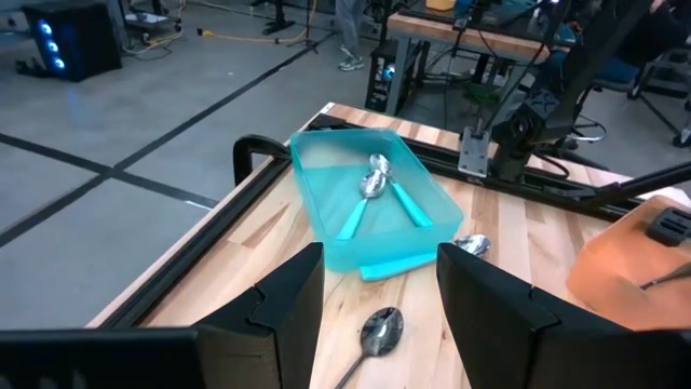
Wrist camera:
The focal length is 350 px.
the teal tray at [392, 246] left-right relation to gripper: right
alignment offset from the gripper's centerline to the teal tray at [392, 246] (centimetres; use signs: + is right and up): [4, -15]
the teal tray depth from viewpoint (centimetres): 43
